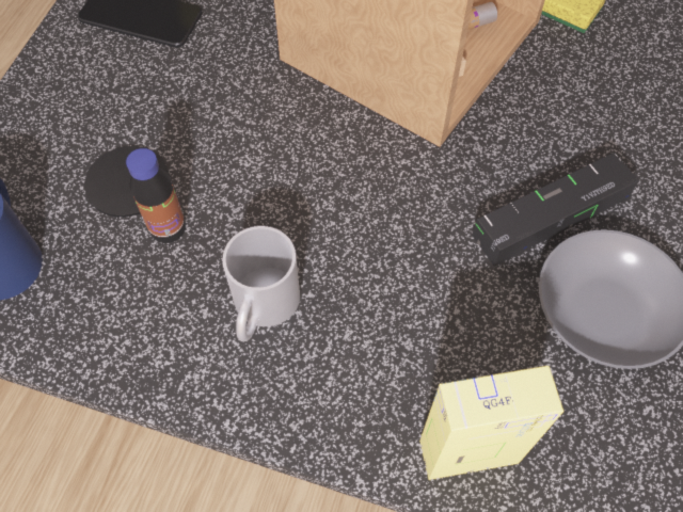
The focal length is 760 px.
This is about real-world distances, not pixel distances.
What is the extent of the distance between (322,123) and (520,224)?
283mm

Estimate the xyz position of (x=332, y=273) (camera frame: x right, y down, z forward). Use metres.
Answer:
(-0.010, 0.020, 0.860)

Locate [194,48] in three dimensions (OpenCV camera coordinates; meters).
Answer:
(-0.196, -0.278, 1.020)

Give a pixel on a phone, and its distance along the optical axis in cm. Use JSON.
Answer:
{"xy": [144, 18], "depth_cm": 103.5}

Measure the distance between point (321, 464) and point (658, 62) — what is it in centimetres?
68.6

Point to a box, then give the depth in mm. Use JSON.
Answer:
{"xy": [488, 420], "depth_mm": 599}

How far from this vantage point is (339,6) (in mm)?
857

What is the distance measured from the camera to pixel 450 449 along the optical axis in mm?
653

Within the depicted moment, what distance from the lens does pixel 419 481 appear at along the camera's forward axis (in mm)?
751

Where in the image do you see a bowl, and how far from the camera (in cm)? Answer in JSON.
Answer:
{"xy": [614, 299], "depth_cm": 84.0}

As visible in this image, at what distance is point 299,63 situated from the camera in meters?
0.99

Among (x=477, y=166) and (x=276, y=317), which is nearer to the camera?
(x=276, y=317)

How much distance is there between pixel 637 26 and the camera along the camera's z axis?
1039mm

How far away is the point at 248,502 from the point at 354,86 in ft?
2.94

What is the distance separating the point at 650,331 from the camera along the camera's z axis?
2.685 ft

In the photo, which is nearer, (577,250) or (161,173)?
(161,173)

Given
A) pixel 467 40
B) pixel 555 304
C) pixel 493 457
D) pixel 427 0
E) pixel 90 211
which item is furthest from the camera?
pixel 467 40

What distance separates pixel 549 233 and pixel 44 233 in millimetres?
580

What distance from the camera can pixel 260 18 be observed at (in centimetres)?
104.6

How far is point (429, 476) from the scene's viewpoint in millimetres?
742
